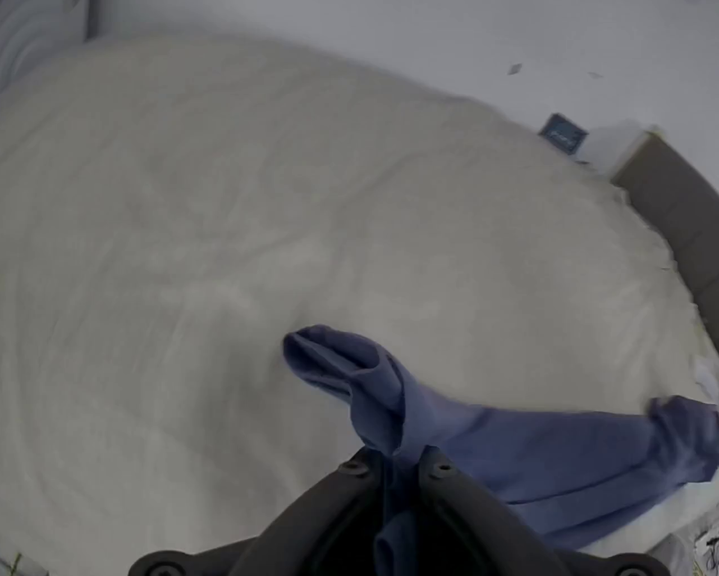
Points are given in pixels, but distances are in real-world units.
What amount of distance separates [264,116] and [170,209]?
0.26 metres

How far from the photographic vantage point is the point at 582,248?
0.50 meters

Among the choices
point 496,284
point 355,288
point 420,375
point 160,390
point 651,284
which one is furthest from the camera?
point 651,284

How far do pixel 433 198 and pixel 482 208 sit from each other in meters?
0.09

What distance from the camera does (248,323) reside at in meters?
0.26

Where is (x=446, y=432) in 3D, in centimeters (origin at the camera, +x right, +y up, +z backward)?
(6.8, -11.6, -23.1)

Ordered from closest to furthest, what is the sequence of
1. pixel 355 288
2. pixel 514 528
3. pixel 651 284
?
pixel 514 528 → pixel 355 288 → pixel 651 284

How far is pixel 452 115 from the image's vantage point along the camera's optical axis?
2.413ft

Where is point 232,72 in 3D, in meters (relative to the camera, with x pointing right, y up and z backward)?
(-0.299, 0.483, -0.585)

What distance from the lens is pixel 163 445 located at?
0.597 feet

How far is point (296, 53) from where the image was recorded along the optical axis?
32.00 inches

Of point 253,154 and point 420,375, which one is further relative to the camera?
point 253,154

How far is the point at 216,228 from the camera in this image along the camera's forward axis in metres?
0.30

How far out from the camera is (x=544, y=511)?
7.96 inches

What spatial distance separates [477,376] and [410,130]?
19.47 inches

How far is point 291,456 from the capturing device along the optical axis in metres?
0.20

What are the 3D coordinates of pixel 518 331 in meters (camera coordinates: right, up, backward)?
(0.184, -0.050, -0.336)

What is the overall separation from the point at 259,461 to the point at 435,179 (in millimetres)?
446

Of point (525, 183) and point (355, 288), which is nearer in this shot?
point (355, 288)

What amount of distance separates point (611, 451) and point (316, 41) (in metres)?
1.22

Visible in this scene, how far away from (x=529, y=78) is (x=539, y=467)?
115.2cm

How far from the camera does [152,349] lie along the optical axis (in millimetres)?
219

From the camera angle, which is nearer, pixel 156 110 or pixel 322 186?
pixel 322 186
